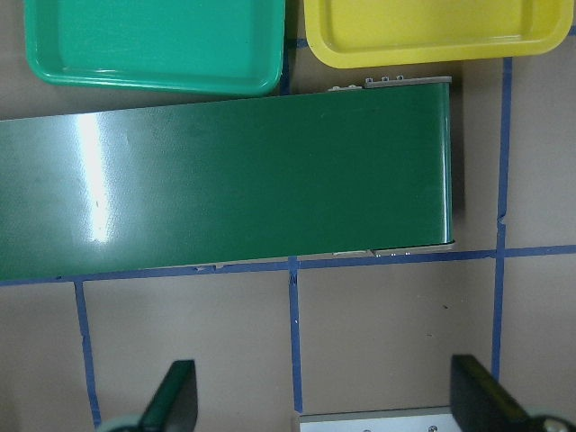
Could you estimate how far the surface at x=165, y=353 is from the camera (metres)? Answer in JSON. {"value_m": 0.492}
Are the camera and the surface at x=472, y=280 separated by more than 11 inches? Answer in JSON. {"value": true}
